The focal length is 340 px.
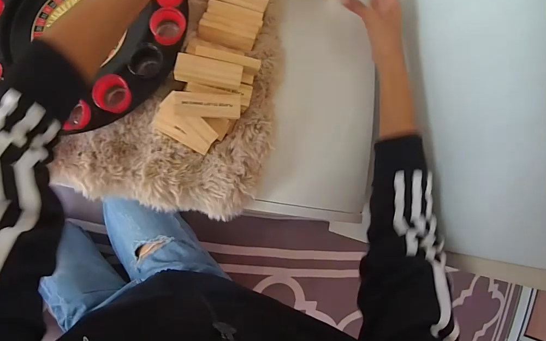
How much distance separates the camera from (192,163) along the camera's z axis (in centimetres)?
36.6

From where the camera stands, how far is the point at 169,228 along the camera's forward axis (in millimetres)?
603

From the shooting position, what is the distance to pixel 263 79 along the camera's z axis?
1.260 ft

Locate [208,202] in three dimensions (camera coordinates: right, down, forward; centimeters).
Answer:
(-7.1, 3.6, 37.0)

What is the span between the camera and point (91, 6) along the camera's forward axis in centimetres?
20.2

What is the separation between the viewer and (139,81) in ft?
1.067

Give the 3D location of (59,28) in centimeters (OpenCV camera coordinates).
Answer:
(-15.4, -10.4, 19.4)

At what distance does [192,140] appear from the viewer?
350 millimetres

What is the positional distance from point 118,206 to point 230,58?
43.4 cm

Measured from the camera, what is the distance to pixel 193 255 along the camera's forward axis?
57.1 cm

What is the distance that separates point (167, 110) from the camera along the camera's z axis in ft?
1.090

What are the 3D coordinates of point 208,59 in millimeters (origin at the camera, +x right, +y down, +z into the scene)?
(-63, -112, 322)

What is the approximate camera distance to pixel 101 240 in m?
0.671
